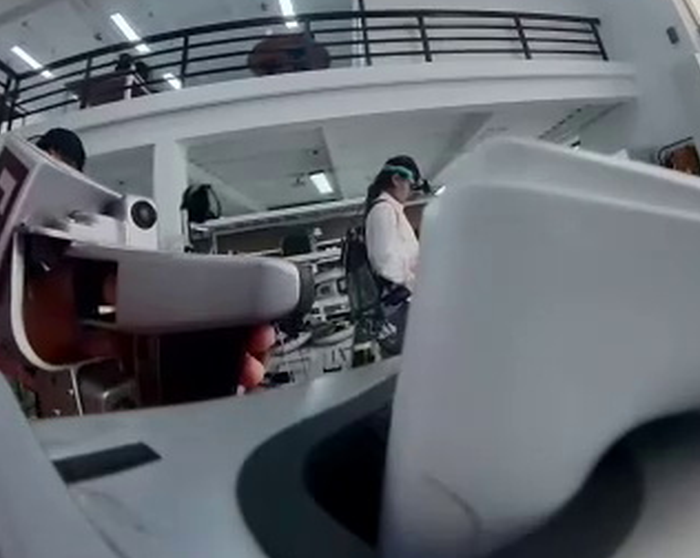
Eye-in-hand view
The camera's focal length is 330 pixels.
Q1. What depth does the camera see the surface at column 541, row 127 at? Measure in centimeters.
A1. 349.8

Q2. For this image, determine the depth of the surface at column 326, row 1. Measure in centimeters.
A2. 387.7

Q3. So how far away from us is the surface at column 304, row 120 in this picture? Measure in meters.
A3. 2.605

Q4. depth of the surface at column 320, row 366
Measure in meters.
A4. 2.816

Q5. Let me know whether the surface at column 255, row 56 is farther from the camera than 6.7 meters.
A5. No

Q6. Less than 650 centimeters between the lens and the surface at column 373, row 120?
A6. Yes

